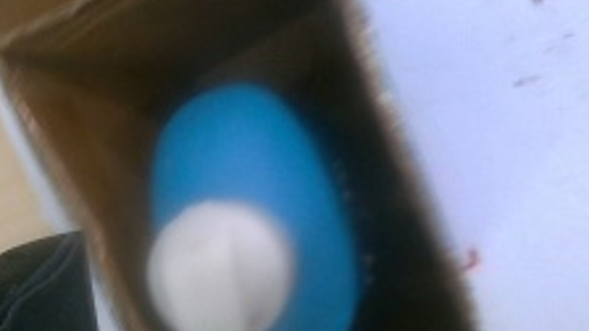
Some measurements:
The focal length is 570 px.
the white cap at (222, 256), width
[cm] 3.2
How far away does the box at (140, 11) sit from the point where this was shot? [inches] 6.9
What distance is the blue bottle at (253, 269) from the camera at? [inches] 4.8
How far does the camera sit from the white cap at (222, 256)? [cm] 11.9
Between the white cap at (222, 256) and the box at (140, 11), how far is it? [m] 0.098
